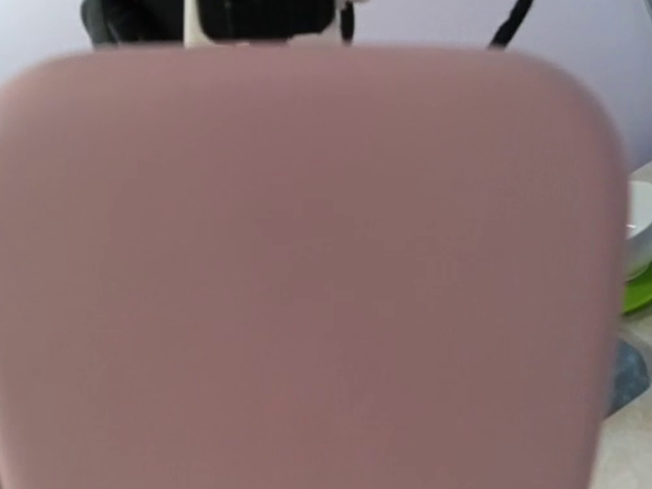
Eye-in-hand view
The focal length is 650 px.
Operator: What distance separates the spot at pixel 628,126 from the camera, in inches? No need to be exact.
Robot: 33 inches
Operator: What distance separates the spot at pixel 620,479 from the camera, in inches? No need to be exact.
Robot: 18 inches
Operator: What distance separates the spot at pixel 632,379 from the camera, in inches? No need to be exact.
Robot: 19 inches
Operator: What distance separates the spot at pixel 288,9 from the camera, in inches? No need to be exact.
Robot: 6 inches
